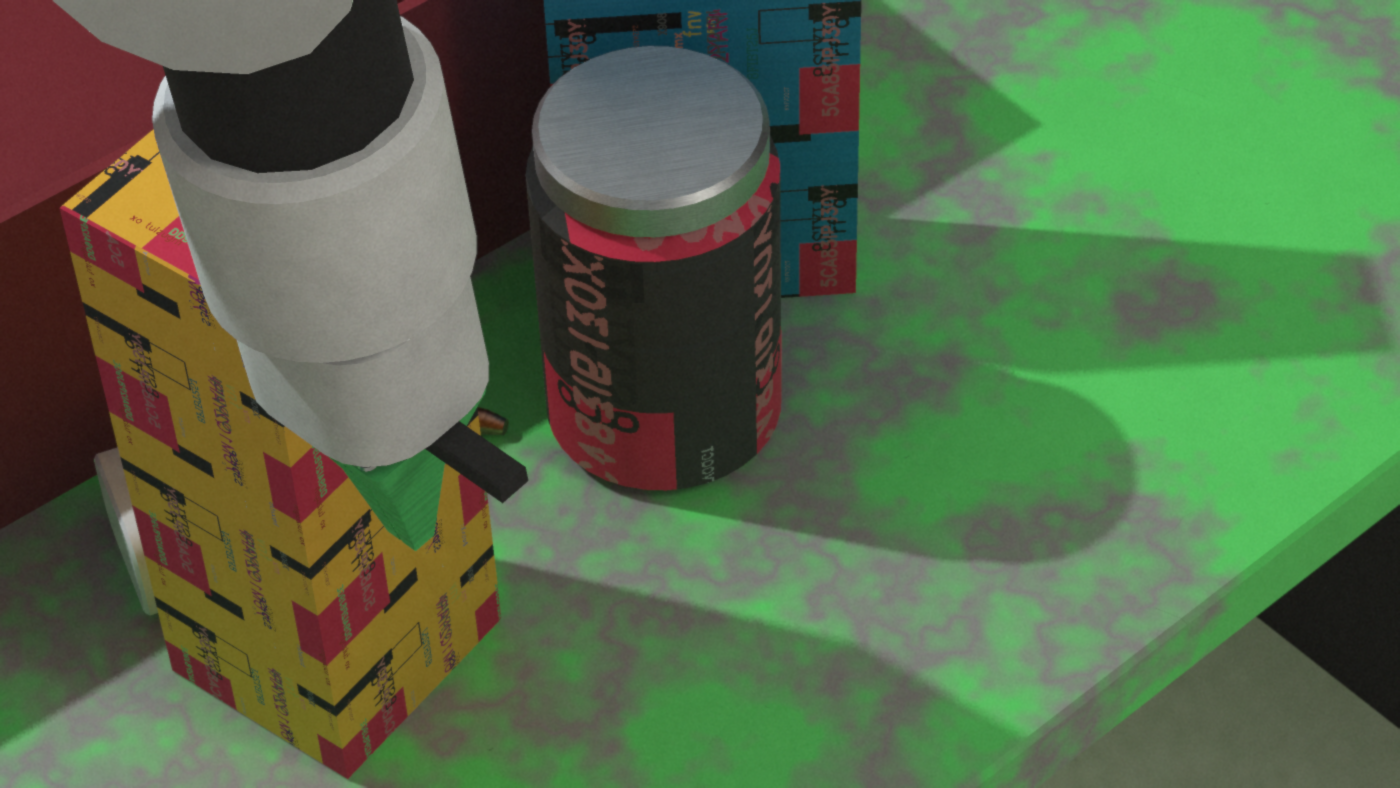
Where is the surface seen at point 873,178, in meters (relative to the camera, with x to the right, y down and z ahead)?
(0.060, -0.074, 1.100)

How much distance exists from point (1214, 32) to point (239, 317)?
556 mm

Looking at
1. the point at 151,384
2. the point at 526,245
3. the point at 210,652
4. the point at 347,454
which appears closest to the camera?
the point at 347,454

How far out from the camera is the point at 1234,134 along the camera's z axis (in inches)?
43.72

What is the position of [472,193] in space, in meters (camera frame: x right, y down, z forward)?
(-0.075, -0.066, 1.056)

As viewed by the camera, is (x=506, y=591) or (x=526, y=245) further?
(x=526, y=245)

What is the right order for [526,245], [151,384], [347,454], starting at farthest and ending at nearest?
[526,245], [151,384], [347,454]

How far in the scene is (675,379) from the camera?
0.963m

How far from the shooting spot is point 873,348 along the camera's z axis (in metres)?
1.047

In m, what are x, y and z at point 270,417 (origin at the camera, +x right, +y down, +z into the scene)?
(-0.111, 0.006, 0.820)

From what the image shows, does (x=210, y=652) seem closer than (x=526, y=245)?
Yes

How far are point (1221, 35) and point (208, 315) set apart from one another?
473mm

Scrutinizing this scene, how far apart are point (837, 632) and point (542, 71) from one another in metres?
0.214

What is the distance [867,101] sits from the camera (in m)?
1.126

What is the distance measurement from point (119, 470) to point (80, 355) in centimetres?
3.9

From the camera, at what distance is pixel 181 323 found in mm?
817

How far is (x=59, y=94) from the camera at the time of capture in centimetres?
113.4

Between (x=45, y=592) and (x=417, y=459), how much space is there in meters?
0.293

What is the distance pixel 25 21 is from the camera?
3.807 feet

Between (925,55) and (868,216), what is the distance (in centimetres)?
8.4

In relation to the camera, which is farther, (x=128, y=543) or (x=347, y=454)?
(x=128, y=543)

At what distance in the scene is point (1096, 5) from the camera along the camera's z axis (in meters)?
1.157

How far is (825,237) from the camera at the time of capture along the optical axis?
3.419 feet
